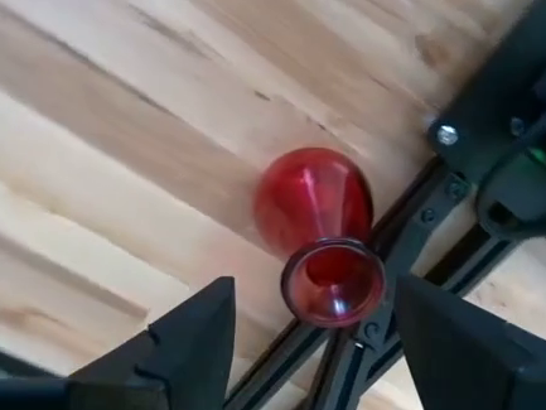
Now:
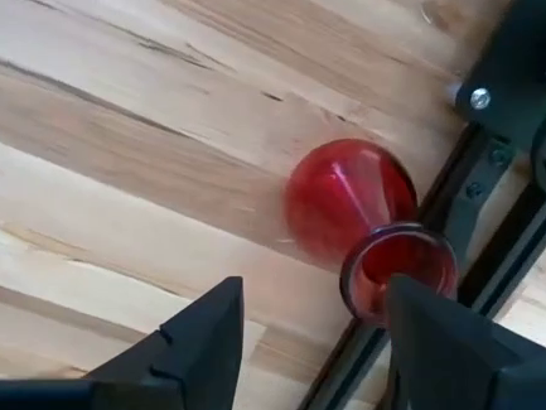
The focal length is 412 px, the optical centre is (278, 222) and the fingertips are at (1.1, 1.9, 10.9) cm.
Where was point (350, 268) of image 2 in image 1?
[292, 269]
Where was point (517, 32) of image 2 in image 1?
[491, 81]
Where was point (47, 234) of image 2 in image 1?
[31, 183]
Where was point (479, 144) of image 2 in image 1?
[440, 175]
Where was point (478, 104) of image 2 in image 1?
[444, 139]
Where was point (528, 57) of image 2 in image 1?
[498, 105]
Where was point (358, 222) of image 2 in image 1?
[312, 227]
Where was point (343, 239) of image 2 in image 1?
[295, 239]
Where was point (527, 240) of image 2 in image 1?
[469, 269]
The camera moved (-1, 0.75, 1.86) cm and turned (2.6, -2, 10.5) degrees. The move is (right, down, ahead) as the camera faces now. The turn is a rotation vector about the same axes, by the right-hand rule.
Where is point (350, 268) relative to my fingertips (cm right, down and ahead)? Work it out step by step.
Same point in image 1: (292, 269)
Lens distortion: small
Corrected for the turn = (292, 269) rotated by (-2.6, 2, -10.5) degrees = (317, 283)
Disparity in x = 317 - 350 = -33 px
Pixels from centre = 317 - 278 = 39 px
Depth = (focal length * move right - pixels from centre * move ahead) / disparity = (412 * (-1) - 39 * 1.86) / (-33) = (-412 - 72.54) / (-33) = -484.54 / (-33) = 14.7 cm
Right of the camera = (x - centre x) * depth / focal length = (350 - 278) * 14.7 / 412 = 2.6 cm
Down from the camera = (y - centre y) * depth / focal length = (268 - 222) * 14.7 / 412 = 1.6 cm
From the fingertips = (right, down, depth) - fingertips = (2.6, 1.6, 14.7) - (1.1, 1.9, 10.9) = (1.5, -0.3, 3.8) cm
If I closed now, would that point be between the fingertips? no
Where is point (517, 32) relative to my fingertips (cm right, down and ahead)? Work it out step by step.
Same point in image 1: (491, 81)
Lens distortion: small
Corrected for the turn = (491, 81) rotated by (-2.6, 2, -10.5) degrees = (478, 62)
Disparity in x = 478 - 517 = -39 px
Pixels from centre = 478 - 278 = 200 px
Depth = (focal length * move right - pixels from centre * move ahead) / disparity = (412 * (-1) - 200 * 1.86) / (-39) = (-412 - 372) / (-39) = -784 / (-39) = 20.1 cm
Right of the camera: about 11.8 cm
Down from the camera: about -9.4 cm
From the fingertips = (right, down, depth) - fingertips = (11.8, -9.4, 20.1) - (1.1, 1.9, 10.9) = (10.7, -11.3, 9.2) cm
If I closed now, would that point be between the fingertips? no
